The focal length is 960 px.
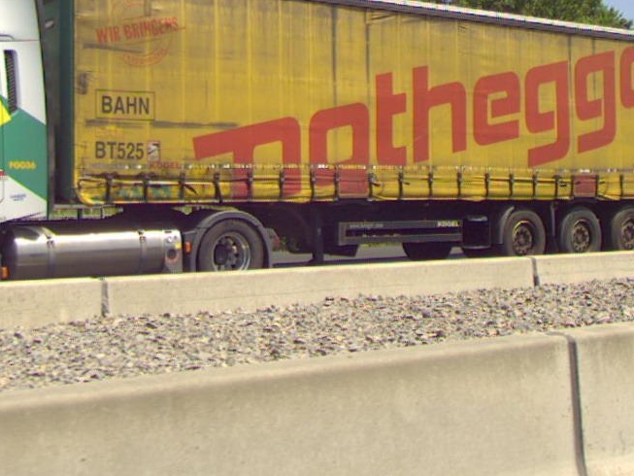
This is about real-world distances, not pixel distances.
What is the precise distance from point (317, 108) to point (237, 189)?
1.68 meters

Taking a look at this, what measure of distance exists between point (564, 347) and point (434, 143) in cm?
1111

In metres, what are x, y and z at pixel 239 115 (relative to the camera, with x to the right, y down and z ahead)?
(-1.03, -1.56, 12.52)

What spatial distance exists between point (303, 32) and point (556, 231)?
6.02 metres

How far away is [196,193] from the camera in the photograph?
12.2 m

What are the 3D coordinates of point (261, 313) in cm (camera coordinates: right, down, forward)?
(-31, 40, 535)

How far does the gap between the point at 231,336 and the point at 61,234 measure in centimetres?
691

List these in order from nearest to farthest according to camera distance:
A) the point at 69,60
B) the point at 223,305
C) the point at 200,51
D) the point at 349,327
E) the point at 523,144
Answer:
the point at 349,327, the point at 223,305, the point at 69,60, the point at 200,51, the point at 523,144

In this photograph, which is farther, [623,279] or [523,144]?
[523,144]

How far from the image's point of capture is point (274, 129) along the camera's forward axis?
42.3ft

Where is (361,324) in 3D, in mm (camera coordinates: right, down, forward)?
(220, 431, 5118)

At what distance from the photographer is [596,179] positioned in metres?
17.1

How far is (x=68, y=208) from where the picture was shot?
11.7 meters

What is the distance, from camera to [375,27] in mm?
13930

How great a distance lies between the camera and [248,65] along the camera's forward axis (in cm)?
1251

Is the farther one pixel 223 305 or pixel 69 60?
pixel 69 60

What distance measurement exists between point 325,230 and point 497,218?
3.45 metres

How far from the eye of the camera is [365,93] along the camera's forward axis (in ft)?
45.4

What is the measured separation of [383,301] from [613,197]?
41.6 ft

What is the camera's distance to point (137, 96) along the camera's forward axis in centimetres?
1164

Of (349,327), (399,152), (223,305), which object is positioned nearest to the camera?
(349,327)

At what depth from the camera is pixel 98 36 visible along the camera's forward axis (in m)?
11.4

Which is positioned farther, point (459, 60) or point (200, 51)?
point (459, 60)
